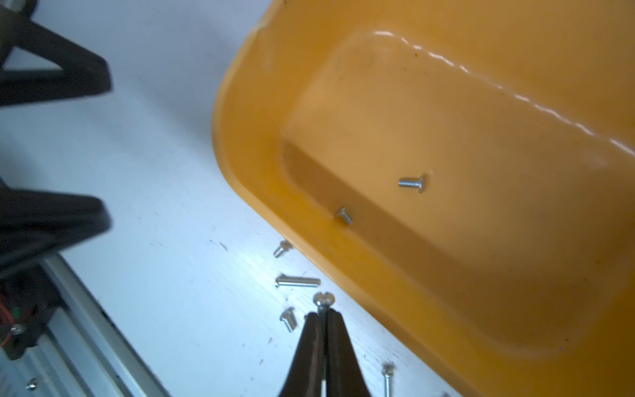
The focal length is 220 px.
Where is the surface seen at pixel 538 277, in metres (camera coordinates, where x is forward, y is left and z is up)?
(0.133, -0.132, -0.045)

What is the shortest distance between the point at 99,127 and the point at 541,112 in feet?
1.264

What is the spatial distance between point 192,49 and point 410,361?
0.305 metres

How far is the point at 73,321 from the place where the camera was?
0.696 ft

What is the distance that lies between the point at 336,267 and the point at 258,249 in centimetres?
9.8

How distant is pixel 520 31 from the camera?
0.127 metres

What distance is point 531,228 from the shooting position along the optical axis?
5.40 inches

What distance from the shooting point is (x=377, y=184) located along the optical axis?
6.30 inches

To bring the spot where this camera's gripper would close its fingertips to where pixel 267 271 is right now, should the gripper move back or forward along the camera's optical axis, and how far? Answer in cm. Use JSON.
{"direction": "forward", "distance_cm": 7.8}

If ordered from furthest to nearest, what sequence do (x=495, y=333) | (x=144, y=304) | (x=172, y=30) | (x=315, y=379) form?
(x=172, y=30) > (x=144, y=304) > (x=495, y=333) > (x=315, y=379)

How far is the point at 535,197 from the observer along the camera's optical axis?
0.139 m

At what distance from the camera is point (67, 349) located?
20.7cm

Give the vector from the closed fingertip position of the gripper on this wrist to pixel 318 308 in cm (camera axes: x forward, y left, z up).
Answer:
(5.2, 0.0, -1.8)

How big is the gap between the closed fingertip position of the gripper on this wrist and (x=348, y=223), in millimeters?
76

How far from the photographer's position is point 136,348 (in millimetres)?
192

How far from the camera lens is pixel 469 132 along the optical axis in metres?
0.151

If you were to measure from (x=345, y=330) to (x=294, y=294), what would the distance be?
0.092m

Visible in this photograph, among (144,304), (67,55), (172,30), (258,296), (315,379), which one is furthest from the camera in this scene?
(172,30)

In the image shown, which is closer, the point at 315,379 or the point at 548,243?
the point at 315,379

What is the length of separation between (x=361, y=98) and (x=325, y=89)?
3.0 cm

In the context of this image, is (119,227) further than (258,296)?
Yes

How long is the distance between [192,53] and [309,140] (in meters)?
0.150

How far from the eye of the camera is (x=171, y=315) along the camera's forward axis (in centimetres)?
18.8

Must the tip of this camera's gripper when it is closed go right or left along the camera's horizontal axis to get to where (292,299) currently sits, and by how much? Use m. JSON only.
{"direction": "left", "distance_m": 0.020}

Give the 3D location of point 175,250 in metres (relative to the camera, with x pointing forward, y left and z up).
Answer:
(0.195, 0.124, -0.044)

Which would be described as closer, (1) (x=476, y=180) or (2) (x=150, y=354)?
(1) (x=476, y=180)

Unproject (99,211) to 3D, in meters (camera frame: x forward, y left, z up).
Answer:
(0.072, 0.070, -0.004)
